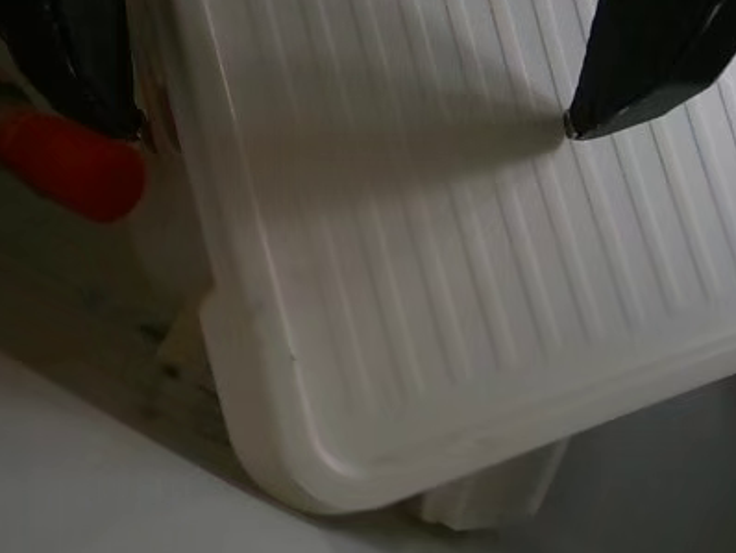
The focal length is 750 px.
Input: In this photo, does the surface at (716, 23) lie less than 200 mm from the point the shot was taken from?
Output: Yes
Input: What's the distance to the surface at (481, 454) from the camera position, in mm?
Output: The depth is 105 mm.
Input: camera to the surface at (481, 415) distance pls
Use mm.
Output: About 105 mm from the camera.
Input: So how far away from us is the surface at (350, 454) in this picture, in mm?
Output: About 100 mm.
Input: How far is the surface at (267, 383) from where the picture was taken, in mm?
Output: It's about 98 mm away.
